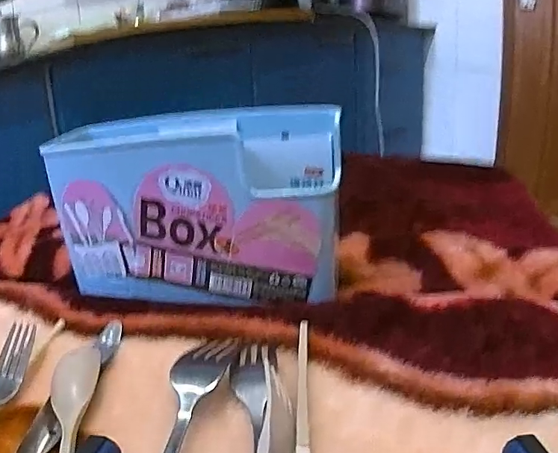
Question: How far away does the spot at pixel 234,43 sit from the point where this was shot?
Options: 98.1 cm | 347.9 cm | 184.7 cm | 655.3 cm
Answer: 98.1 cm

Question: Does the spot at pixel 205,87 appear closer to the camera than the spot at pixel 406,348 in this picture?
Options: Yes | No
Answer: No

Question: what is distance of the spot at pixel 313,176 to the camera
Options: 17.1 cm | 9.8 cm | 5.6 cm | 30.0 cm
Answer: 30.0 cm

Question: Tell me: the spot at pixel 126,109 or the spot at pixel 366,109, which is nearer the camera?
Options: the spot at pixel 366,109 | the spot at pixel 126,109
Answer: the spot at pixel 126,109

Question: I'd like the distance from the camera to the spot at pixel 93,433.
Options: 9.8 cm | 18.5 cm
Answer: 18.5 cm

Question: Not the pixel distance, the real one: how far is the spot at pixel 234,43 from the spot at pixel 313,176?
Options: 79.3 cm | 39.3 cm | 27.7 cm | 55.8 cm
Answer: 79.3 cm

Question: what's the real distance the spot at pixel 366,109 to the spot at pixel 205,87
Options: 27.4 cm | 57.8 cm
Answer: 57.8 cm

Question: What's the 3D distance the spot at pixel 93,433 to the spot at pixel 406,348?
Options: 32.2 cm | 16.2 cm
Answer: 16.2 cm

